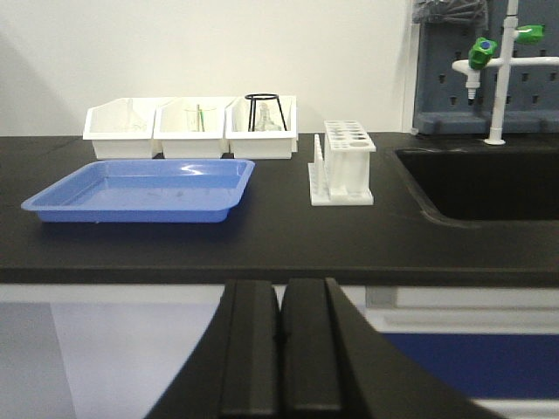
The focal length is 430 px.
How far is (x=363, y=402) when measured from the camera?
69mm

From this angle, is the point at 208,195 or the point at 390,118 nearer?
the point at 208,195

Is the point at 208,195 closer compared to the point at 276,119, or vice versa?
the point at 208,195

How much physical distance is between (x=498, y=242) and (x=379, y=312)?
18.1 centimetres

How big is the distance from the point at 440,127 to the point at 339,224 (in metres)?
0.586

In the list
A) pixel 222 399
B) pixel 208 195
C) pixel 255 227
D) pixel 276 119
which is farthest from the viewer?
pixel 276 119

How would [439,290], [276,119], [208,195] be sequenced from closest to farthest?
[439,290] → [208,195] → [276,119]

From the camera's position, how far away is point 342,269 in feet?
1.689

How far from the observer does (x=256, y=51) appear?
3.789 feet

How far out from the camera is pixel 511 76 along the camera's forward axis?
1111 millimetres

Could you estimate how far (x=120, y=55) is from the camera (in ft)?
3.876

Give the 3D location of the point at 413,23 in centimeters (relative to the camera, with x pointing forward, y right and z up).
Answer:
(103.4, 31.7, 41.5)

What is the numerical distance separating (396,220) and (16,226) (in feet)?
1.865

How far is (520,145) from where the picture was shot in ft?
3.329

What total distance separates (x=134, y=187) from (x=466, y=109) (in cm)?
85.6

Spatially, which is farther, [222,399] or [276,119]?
[276,119]

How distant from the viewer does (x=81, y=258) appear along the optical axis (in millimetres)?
557

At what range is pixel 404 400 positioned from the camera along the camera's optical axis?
69mm

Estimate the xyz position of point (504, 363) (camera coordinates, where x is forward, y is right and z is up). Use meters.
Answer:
(0.571, 0.293, -0.218)

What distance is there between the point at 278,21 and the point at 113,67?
467 mm

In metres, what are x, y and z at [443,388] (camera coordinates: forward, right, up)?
(0.074, 0.028, -0.032)

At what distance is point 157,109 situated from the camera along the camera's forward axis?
38.43 inches

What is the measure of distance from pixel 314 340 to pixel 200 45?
3.843ft
